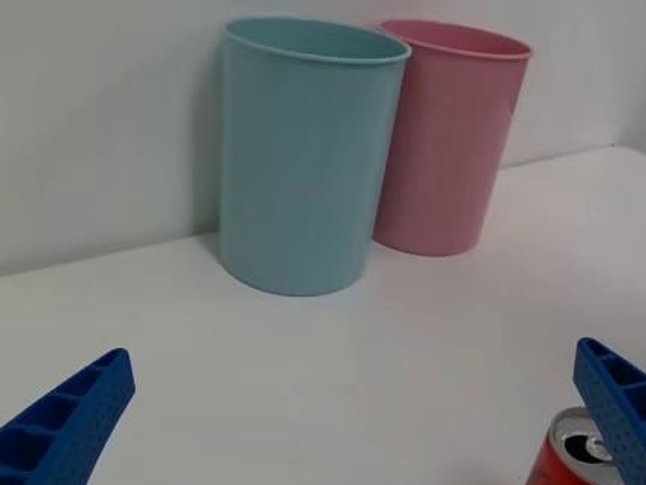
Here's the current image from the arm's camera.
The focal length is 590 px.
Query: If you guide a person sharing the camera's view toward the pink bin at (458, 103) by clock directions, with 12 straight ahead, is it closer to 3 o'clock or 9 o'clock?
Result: 3 o'clock
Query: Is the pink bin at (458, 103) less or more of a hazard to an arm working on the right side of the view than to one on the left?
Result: more
